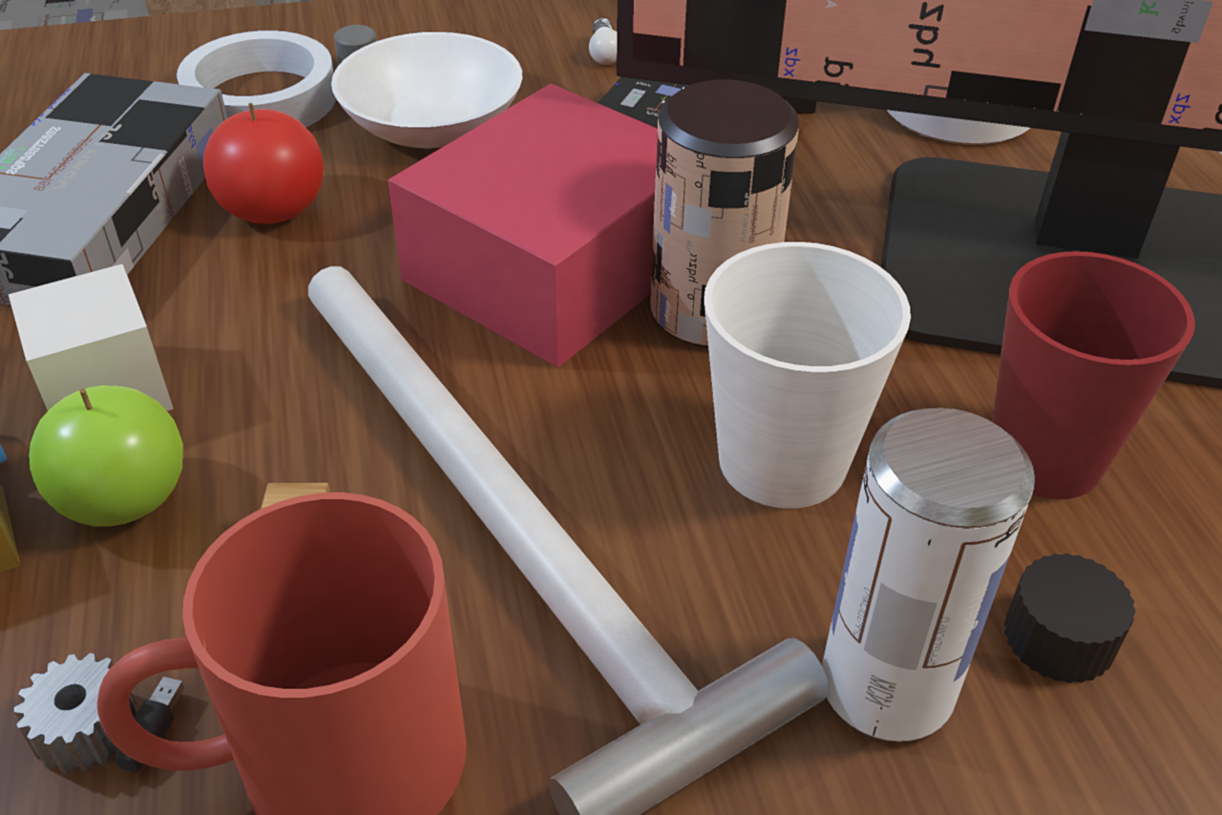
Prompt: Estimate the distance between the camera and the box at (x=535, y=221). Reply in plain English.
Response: Close to 24.0 inches.

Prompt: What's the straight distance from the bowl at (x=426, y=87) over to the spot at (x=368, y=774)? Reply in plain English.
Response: They're about 20.9 inches apart.

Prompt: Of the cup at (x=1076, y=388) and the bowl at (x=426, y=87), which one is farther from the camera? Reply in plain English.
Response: The bowl is further.

